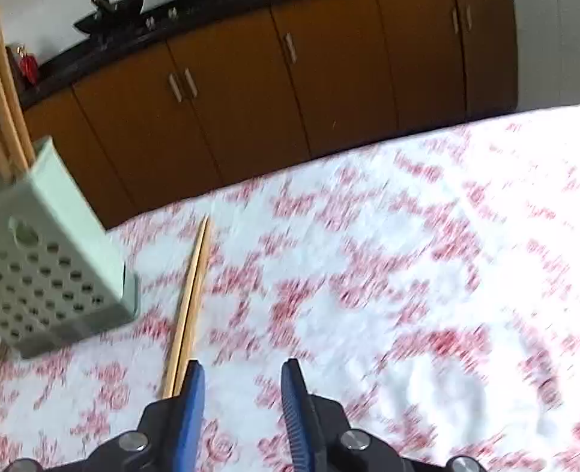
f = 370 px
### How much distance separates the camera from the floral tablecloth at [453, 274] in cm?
23.7cm

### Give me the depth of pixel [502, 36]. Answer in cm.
133.3cm

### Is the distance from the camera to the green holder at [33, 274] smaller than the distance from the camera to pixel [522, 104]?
Yep

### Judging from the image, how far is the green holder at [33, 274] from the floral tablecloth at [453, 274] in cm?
28.9cm

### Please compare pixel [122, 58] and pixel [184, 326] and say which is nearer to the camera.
Pixel [184, 326]

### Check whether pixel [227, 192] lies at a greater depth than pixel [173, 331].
Yep

